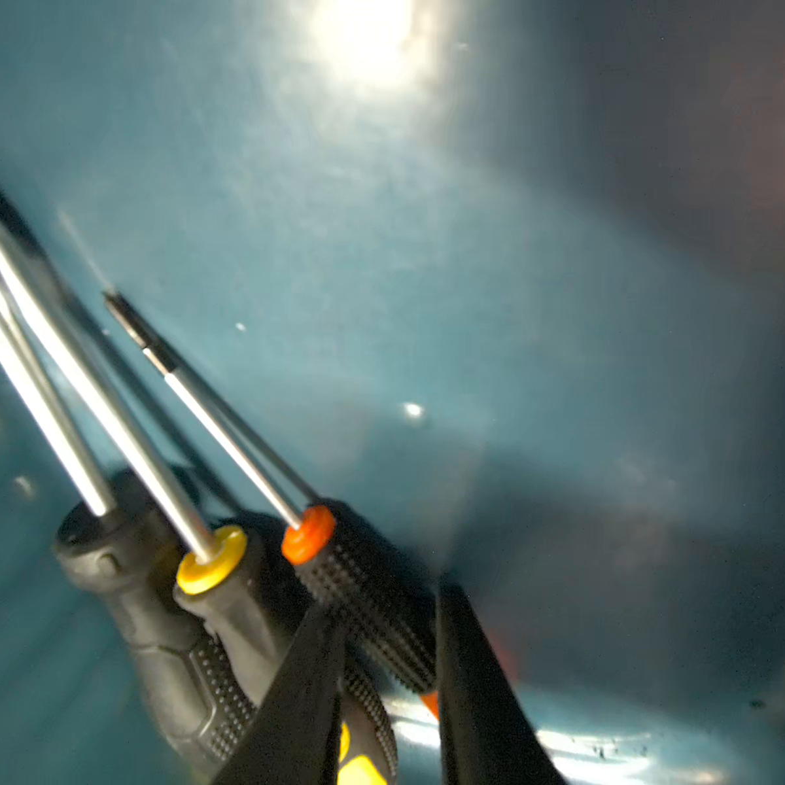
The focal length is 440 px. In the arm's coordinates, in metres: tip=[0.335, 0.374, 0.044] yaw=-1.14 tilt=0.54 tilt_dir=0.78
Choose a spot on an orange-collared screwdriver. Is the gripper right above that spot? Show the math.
Orange-collared screwdriver: at (308, 533)
Where the gripper would land: (410, 635)
Error right in the image ≈ -0.019 m
Error up in the image ≈ 0.022 m
Image right, in the arm's axes = (cos(yaw), sin(yaw)) = (cos(-1.14), sin(-1.14)) = (0.418, -0.909)
Image up, in the arm's axes = (-sin(yaw), cos(yaw)) = (0.909, 0.418)
Move = error right × image right + error up × image up = -0.019 × (0.418, -0.909) + 0.022 × (0.909, 0.418) = (0.012, 0.026) m
New position = tip + move = (0.335, 0.374) + (0.012, 0.026) = (0.347, 0.400) m
Length of the move = √(0.012² + 0.026²) = 0.029 m
Lined up (within 0.02 m)? 0.029 ≥ 0.02, so no
